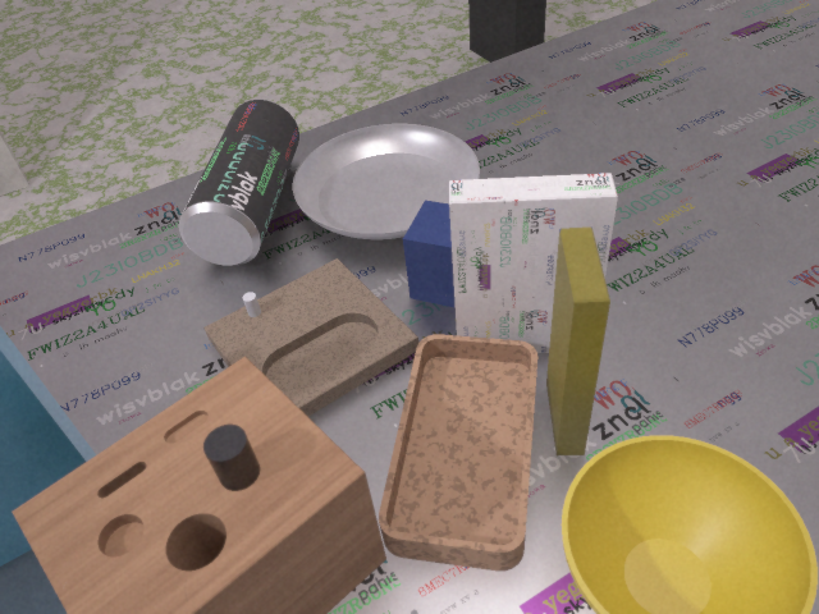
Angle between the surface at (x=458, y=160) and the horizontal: 44 degrees
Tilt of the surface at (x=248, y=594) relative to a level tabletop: 90 degrees
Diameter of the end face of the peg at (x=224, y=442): 1.6 cm
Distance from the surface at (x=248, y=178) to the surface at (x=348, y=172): 9.7 cm
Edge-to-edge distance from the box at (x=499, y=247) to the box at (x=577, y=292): 2.2 cm
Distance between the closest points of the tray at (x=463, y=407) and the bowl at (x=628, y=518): 2.0 cm
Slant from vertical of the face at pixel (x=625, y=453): 12 degrees
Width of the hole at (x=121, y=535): 1.6 cm
